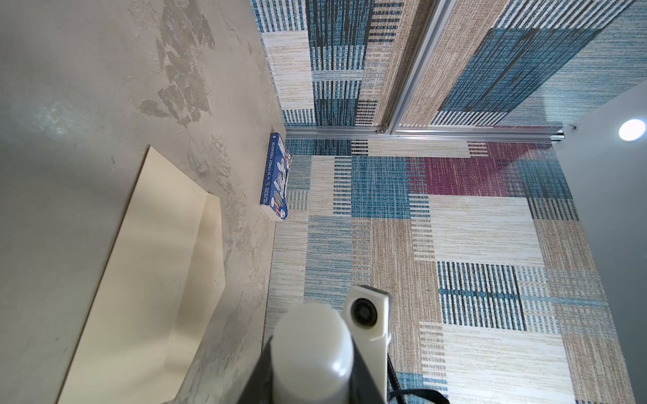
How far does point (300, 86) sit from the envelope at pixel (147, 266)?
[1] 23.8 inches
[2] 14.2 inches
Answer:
[1] 23.8 inches
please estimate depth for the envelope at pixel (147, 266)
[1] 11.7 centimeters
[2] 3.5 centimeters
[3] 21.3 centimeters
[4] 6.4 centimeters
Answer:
[3] 21.3 centimeters
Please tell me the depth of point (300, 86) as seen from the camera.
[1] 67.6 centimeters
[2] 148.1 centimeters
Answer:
[1] 67.6 centimeters
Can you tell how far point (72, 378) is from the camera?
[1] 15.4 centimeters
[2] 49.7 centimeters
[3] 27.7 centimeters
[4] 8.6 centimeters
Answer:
[1] 15.4 centimeters
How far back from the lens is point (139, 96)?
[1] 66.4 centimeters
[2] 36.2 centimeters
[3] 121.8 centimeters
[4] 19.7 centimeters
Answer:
[4] 19.7 centimeters
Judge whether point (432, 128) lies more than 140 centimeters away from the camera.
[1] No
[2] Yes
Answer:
[1] No
